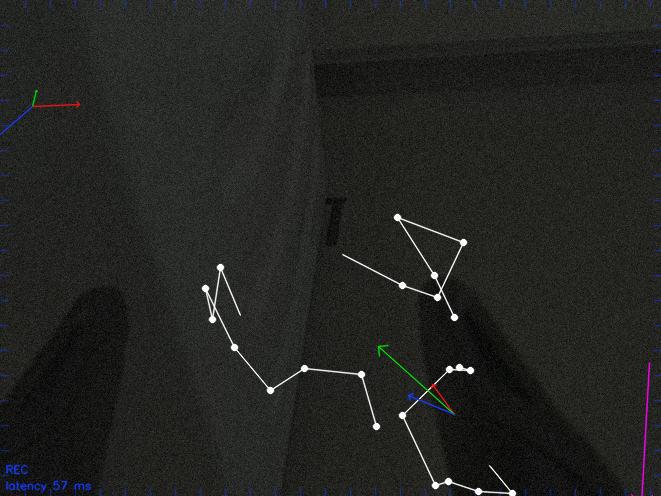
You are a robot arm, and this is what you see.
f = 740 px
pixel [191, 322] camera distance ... 33 centimetres
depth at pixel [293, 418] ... 61 centimetres
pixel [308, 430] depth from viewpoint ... 61 centimetres
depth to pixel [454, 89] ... 100 centimetres
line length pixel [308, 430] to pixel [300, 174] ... 21 centimetres
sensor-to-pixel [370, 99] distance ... 100 centimetres
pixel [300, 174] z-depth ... 62 centimetres
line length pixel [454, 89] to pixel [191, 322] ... 74 centimetres
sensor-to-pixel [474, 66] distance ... 104 centimetres
